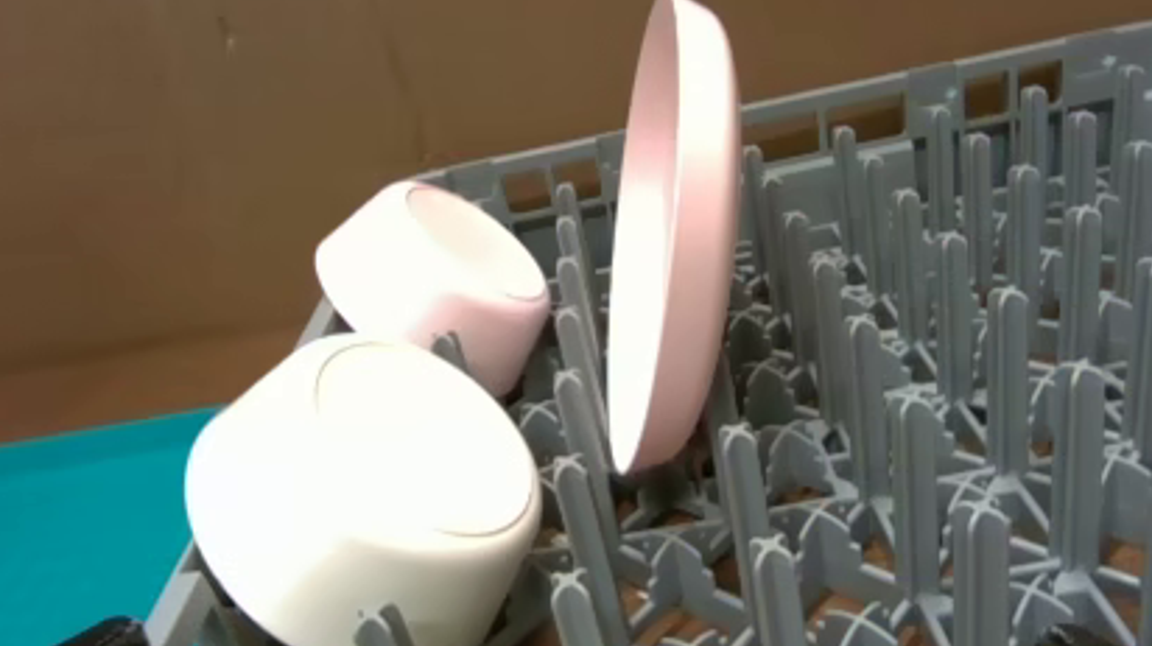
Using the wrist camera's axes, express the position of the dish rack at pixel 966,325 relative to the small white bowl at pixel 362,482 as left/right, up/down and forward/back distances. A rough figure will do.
0.23 m right, 0.05 m up and 0.13 m forward
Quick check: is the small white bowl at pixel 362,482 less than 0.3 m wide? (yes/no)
yes
